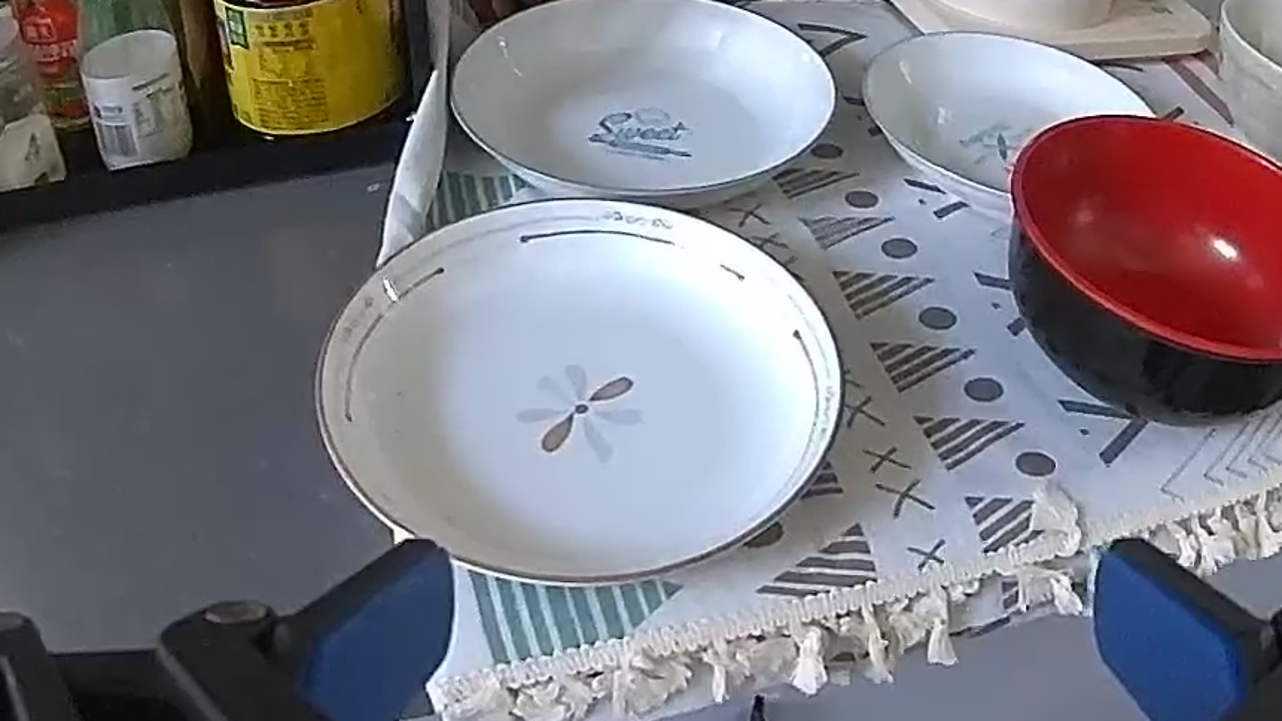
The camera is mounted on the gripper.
the on-screen vertical direction for getting the white plate seen at 572,394 to the red-rimmed dish seen at 1177,271 is up
Carrying the white plate seen at 572,394 to the patterned cloth seen at 961,501 means a horizontal move to the right in the frame.
compared to the red-rimmed dish seen at 1177,271, the patterned cloth seen at 961,501 is more to the left in this shot.
In this shot, the vertical image direction of the patterned cloth seen at 961,501 with respect to the red-rimmed dish seen at 1177,271 is down.
